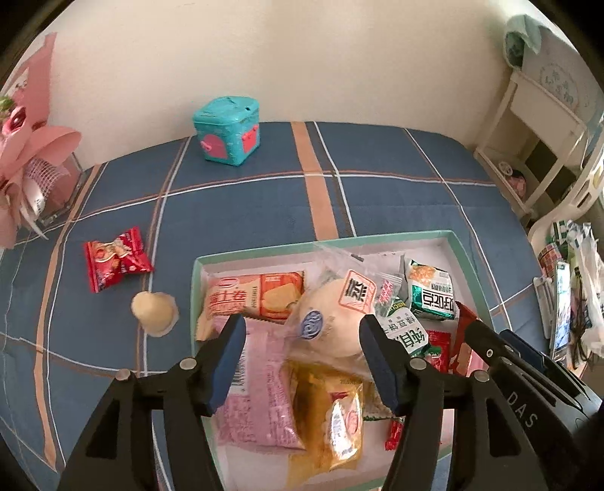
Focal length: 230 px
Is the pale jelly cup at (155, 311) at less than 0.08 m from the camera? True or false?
False
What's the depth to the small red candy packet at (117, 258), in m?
0.190 m
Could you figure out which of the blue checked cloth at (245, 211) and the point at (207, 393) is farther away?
The blue checked cloth at (245, 211)
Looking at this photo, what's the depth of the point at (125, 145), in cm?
31.8 cm
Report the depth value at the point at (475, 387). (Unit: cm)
5.3 cm
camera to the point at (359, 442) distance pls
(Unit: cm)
12.7 cm
